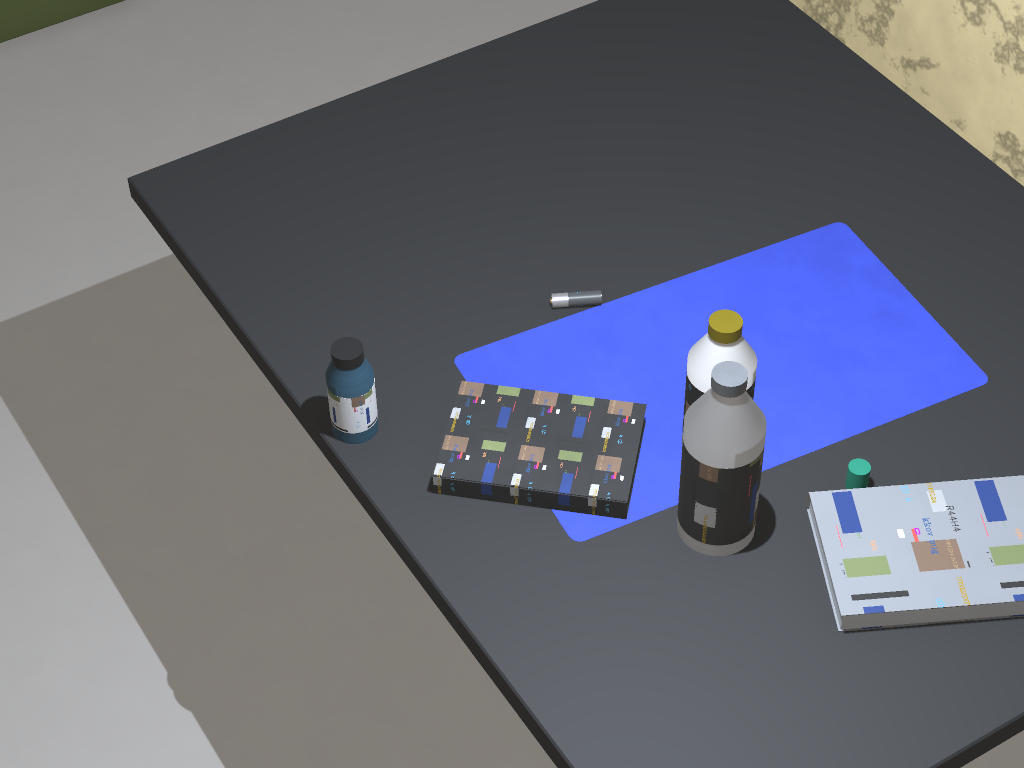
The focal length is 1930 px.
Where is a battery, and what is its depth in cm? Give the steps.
Pixel: (576, 299)
Opposite edges: (550, 300), (601, 297)
Apparent span = √((601 - 550)² + (300 - 297)²) = 51 px
True span ≈ 5.1 cm
Distance = focal length · true span / apparent span = 1930 · 5.1 / 51 = 193.0 cm
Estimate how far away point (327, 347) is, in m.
1.899
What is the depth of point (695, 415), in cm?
162.2
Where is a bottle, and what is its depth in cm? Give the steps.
Pixel: (721, 465)
Opposite edges: (682, 455), (762, 461)
Apparent span = √((762 - 682)² + (461 - 455)²) = 80 px
True span ≈ 6.7 cm
Distance = focal length · true span / apparent span = 1930 · 6.7 / 80 = 161.6 cm
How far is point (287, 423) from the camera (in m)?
2.703
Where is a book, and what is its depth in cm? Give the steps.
Pixel: (540, 449)
Opposite edges: (443, 435), (637, 462)
Apparent span = √((637 - 443)² + (462 - 435)²) = 196 px
True span ≈ 18.1 cm
Distance = focal length · true span / apparent span = 1930 · 18.1 / 196 = 178.2 cm
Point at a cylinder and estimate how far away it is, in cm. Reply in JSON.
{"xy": [858, 474], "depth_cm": 173.9}
